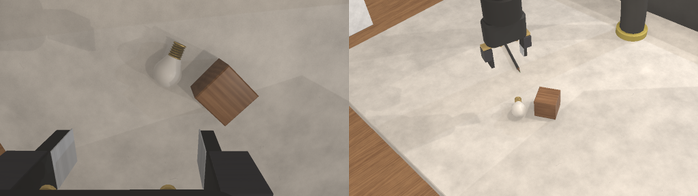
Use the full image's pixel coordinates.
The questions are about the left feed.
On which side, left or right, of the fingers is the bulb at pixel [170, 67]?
right
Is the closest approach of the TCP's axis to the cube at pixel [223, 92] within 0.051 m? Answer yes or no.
no
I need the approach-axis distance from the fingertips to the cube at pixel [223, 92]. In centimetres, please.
about 13.1 cm
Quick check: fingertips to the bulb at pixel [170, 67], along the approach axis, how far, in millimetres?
about 150 mm
